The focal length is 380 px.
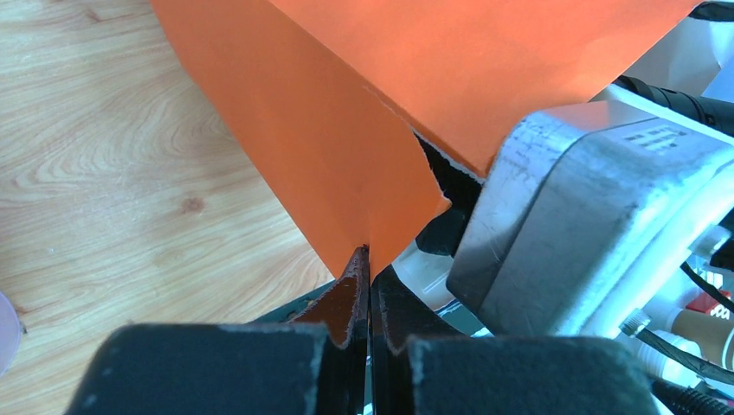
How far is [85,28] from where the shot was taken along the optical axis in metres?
0.248

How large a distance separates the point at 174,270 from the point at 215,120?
12.4 cm

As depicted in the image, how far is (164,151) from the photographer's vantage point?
282mm

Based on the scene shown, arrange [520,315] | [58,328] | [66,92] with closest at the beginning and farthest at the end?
1. [520,315]
2. [66,92]
3. [58,328]

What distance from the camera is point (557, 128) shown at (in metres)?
0.062

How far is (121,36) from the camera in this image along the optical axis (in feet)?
0.845

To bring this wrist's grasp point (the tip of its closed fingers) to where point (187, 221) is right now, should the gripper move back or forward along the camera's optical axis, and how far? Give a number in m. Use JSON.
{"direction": "forward", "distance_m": 0.147}

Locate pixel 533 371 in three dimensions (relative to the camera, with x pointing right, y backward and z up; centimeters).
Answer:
(1.4, -3.2, -1.4)

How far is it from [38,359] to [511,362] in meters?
0.358

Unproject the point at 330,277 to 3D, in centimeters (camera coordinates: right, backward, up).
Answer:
(-4.2, -36.3, -6.4)

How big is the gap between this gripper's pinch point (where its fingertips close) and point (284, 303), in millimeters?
223

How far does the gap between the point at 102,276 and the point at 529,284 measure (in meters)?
0.314

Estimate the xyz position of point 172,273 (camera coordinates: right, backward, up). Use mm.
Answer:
(-161, -298, -50)

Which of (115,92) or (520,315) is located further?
(115,92)

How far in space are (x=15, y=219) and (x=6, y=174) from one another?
30mm

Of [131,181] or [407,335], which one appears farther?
[131,181]

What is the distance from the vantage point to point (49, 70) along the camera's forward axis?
0.799 ft

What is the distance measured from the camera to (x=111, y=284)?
0.280 m

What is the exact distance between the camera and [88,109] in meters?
0.256

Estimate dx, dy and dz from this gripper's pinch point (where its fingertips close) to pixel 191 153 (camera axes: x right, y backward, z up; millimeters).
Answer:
(-140, -141, 63)

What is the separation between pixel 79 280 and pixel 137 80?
0.151 meters

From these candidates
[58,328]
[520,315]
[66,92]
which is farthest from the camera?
[58,328]

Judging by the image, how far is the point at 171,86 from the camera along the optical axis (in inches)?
10.89

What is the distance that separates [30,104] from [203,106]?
4.10 inches

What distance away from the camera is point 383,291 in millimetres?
98

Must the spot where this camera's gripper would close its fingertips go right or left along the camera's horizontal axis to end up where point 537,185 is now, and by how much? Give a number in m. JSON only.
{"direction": "right", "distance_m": 0.028}
